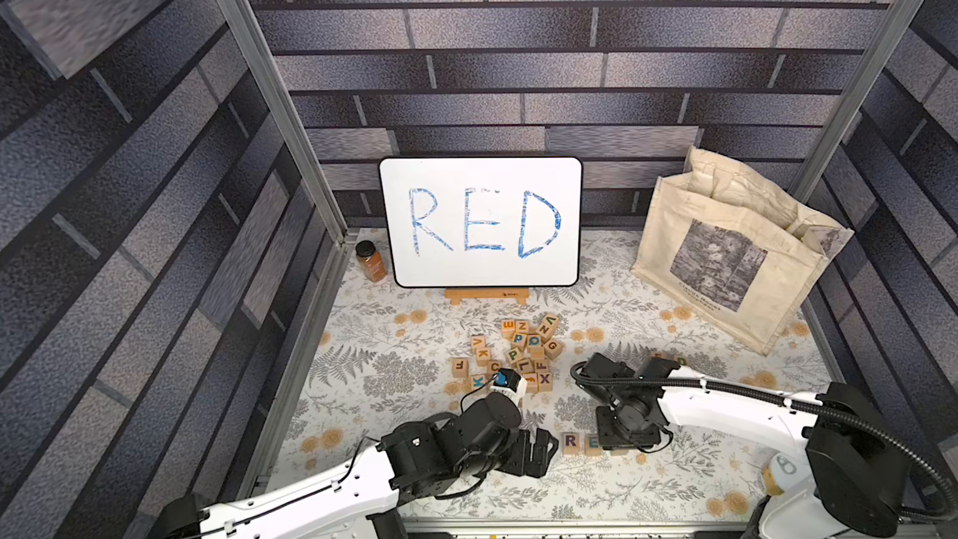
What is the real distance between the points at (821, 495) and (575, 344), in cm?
59.3
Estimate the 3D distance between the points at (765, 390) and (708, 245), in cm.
48.2
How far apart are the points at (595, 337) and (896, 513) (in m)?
0.64
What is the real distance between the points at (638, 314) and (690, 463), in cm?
34.1
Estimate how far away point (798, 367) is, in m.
0.98
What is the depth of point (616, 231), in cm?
124.7
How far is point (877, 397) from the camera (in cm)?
91.6
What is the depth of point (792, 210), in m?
0.88
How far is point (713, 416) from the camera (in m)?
0.54
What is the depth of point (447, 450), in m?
0.58
